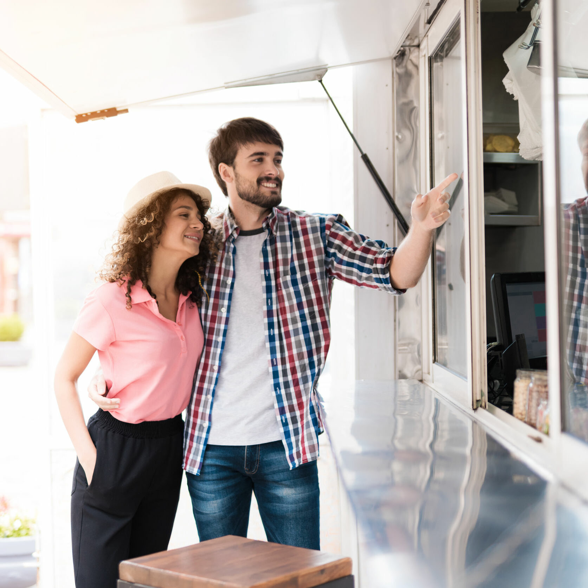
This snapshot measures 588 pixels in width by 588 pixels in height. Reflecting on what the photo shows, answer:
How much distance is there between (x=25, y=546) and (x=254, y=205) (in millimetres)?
2291

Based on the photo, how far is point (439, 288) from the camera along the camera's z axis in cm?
224

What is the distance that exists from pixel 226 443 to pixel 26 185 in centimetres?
206

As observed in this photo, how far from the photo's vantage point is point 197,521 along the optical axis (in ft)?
6.05

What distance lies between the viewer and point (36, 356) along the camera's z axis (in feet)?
9.61

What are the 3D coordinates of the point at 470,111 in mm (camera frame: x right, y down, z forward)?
(532, -550, 1714)

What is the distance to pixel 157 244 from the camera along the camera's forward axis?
1.83 m

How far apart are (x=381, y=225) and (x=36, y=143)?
1.80m

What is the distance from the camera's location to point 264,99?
2.93 m

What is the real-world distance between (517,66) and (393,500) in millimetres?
1449

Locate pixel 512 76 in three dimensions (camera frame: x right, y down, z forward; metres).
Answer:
(0.72, -0.71, 1.87)

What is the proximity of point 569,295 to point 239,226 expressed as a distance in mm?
1137

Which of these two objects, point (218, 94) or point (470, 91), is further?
point (218, 94)

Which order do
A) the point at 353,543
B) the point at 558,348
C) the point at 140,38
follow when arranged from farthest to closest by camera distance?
the point at 353,543 > the point at 140,38 > the point at 558,348

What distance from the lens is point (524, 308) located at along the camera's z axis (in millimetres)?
1948

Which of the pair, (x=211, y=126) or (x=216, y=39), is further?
(x=211, y=126)

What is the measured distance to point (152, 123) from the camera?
9.62 ft

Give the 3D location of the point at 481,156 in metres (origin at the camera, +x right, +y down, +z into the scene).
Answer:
(0.57, -0.42, 1.73)

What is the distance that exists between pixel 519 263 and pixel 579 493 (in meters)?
1.71

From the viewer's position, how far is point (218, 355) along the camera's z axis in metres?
1.80

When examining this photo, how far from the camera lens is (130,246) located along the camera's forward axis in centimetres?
178

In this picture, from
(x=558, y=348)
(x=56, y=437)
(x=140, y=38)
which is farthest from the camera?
(x=56, y=437)

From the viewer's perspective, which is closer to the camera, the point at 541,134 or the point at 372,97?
the point at 541,134
